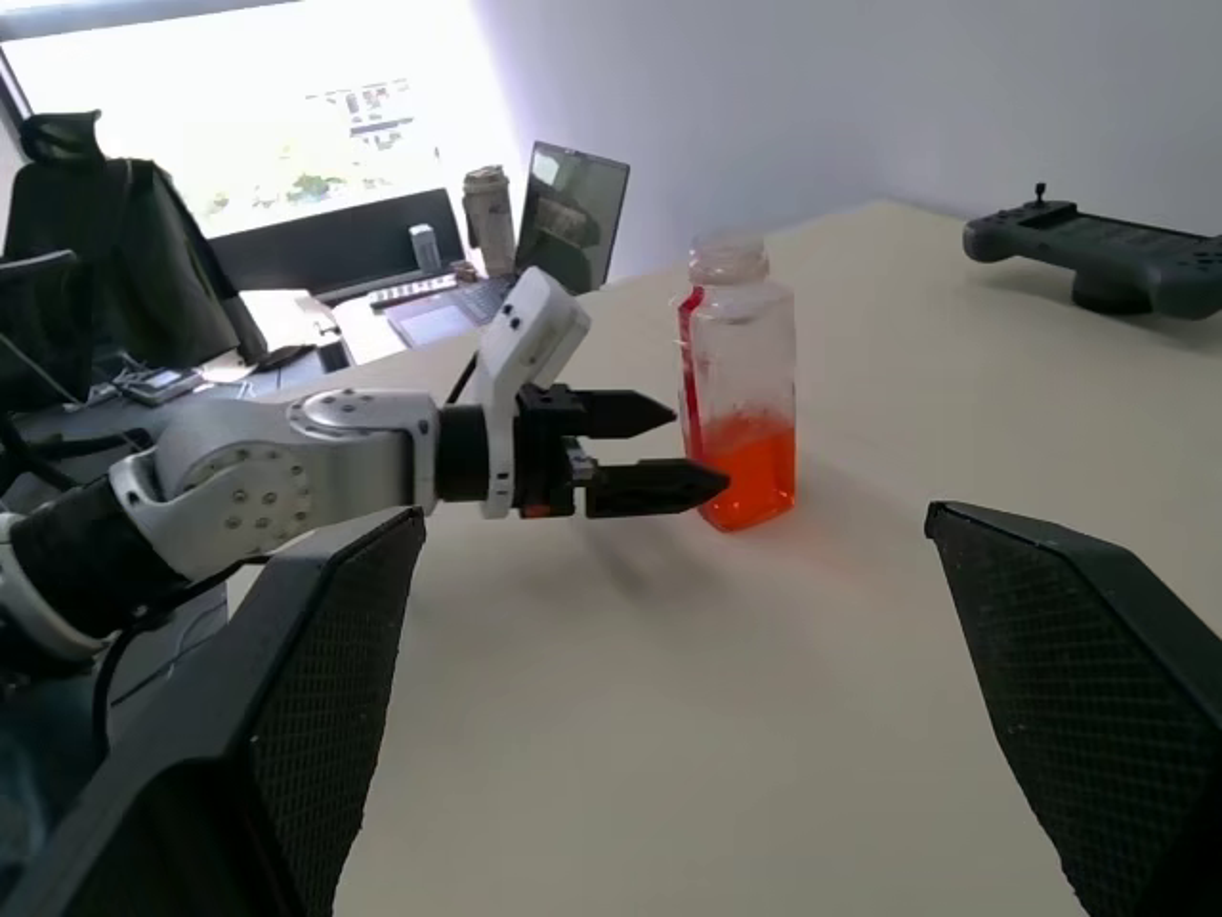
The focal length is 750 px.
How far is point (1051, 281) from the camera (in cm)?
64.8
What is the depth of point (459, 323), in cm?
103.2
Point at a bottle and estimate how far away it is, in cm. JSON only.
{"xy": [734, 383], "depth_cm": 37.6}
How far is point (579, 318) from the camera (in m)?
0.363
